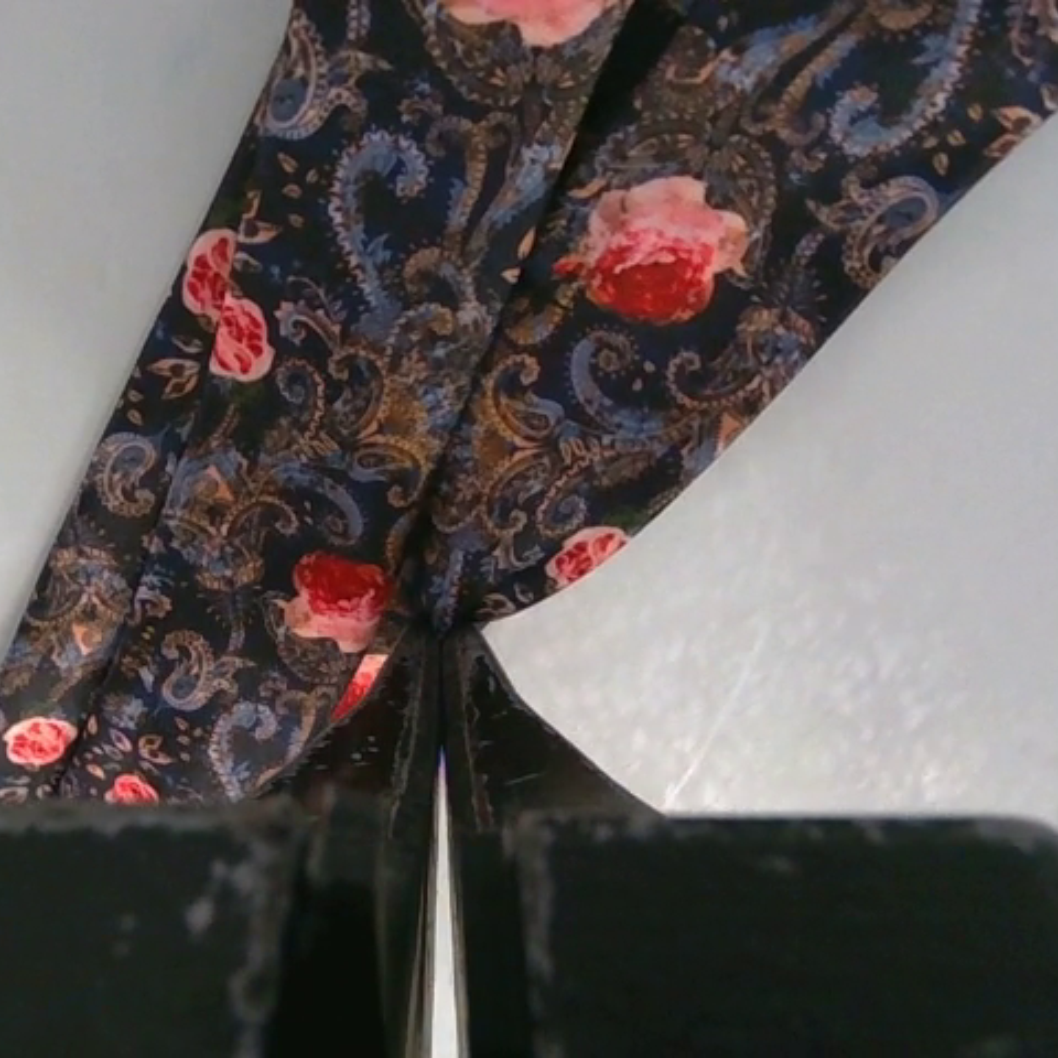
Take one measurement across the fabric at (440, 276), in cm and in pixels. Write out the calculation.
Physical size ≈ 7.2 cm
Edges: (261, 97), (666, 502)
Size in the image = √((666 − 261)² + (502 − 97)²) = 573 px
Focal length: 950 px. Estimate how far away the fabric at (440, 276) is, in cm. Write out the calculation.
Depth = focal length × physical size / size in the image = 950 × 7.2 / 573 = 11.9 cm
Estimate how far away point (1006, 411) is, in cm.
13.3
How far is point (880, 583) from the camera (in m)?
0.15
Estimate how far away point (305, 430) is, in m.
0.13
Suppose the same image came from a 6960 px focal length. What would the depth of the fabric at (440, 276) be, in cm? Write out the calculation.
Depth = focal length × physical size / size in the image = 6960 × 7.2 / 573 = 87.5 cm
